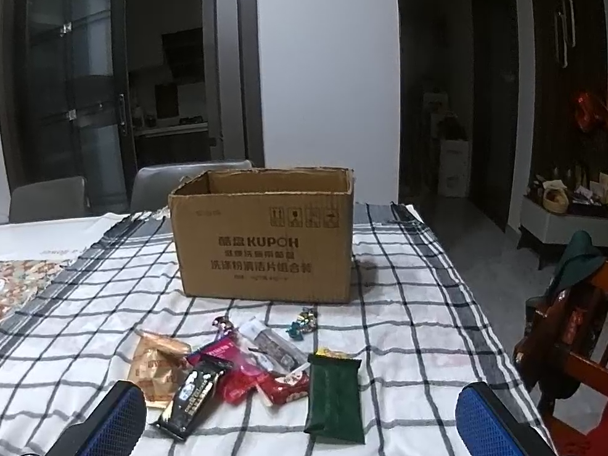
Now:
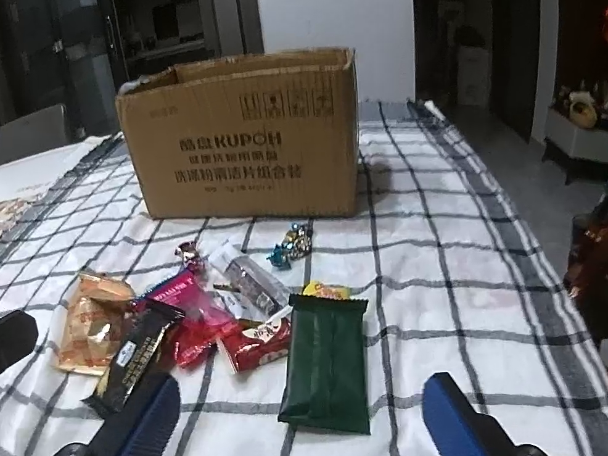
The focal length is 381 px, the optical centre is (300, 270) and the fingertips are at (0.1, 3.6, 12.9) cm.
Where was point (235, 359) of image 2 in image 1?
[271, 396]
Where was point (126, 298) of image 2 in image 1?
[183, 352]
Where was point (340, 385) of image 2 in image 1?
[344, 412]
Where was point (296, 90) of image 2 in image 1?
[312, 208]
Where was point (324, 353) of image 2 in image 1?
[333, 392]
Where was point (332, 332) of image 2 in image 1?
[338, 380]
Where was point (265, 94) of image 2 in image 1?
[289, 208]
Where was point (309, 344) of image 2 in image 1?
[323, 386]
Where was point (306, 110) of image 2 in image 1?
[318, 223]
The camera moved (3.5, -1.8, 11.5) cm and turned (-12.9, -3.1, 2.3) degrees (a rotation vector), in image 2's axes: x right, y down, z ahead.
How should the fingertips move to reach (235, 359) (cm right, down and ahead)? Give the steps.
Same point in image 1: (271, 396)
Lens distortion: small
Corrected for the turn = (271, 396) rotated by (12.9, 3.1, -2.3) degrees = (296, 306)
Disparity in x = 296 − 235 = 61 px
Pixels from centre = 296 − 300 = -4 px
Depth = (focal length × move right − pixels from centre × move ahead) / disparity = (381 × 3.5 − (-4) × 11.5) / 61 = (1333.5 − (-46)) / 61 = 1379.5 / 61 = 22.6 cm
Right of the camera ≈ -4.0 cm
Down from the camera ≈ 5.4 cm
From the fingertips = (right, down, depth) − fingertips = (-4.0, 5.4, 22.6) − (0.1, 3.6, 12.9) = (-4.1, 1.8, 9.7) cm
Between the fingers? no
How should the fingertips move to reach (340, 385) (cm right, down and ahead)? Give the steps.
Same point in image 1: (344, 412)
Lens distortion: too large to triangulate
Estimated depth ≈ 21.3 cm
Right of the camera ≈ 2.3 cm
Down from the camera ≈ 6.6 cm
From the fingertips = (right, down, depth) − fingertips = (2.3, 6.6, 21.3) − (0.1, 3.6, 12.9) = (2.2, 3.0, 8.4) cm
Between the fingers? no
